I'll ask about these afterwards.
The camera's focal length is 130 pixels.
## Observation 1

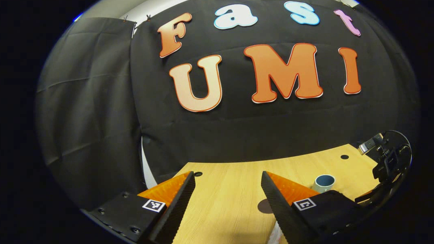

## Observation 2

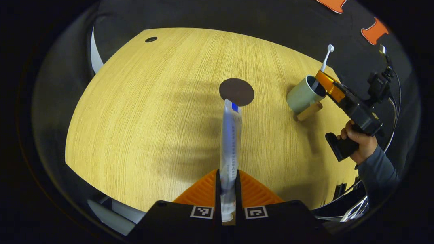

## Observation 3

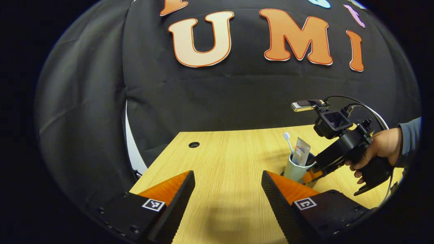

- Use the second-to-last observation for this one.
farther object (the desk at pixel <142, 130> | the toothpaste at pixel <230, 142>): The desk.
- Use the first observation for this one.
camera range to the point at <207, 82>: 59 cm.
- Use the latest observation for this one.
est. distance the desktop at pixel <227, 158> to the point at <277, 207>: 43 cm.
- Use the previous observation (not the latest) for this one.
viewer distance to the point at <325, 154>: 26 cm.
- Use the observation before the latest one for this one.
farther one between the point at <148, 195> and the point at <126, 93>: The point at <126, 93>.
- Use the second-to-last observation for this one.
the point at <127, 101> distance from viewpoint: 27 cm.
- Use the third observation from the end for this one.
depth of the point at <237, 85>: 56 cm.
